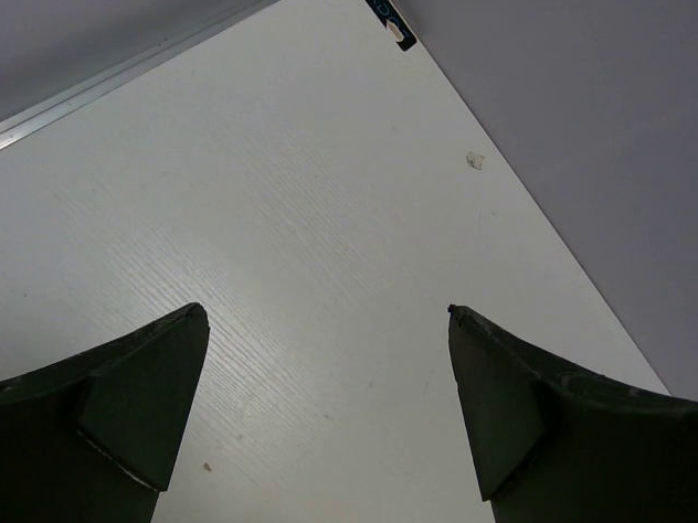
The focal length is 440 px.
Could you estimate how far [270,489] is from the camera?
32.5cm

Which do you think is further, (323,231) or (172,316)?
(323,231)

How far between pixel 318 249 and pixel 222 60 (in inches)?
7.44

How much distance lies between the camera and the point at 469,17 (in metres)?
0.478

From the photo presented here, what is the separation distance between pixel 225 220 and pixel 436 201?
24.0 centimetres

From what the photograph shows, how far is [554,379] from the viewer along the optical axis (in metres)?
0.084

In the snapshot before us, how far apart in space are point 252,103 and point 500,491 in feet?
1.214

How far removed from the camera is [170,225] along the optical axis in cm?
32.9

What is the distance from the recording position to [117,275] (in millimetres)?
302

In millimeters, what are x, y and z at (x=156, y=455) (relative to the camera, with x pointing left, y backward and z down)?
(49, -107, 49)

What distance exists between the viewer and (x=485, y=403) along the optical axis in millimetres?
112

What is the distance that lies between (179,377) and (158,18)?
1.182 feet

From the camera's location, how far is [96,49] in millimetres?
336

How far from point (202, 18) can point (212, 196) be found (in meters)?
0.177

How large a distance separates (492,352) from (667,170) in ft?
1.606

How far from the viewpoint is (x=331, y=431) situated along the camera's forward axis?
1.188 feet

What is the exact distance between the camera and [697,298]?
544 mm

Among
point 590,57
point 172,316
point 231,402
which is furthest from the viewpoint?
point 590,57

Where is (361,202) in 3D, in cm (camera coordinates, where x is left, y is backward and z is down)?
(-1.2, -43.0, -5.8)

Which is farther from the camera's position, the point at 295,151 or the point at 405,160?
the point at 405,160

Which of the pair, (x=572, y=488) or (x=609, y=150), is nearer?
(x=572, y=488)

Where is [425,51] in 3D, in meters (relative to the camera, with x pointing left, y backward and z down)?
(-0.093, -0.528, -0.256)

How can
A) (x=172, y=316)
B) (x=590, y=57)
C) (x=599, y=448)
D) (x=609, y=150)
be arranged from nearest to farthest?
(x=599, y=448) < (x=172, y=316) < (x=590, y=57) < (x=609, y=150)
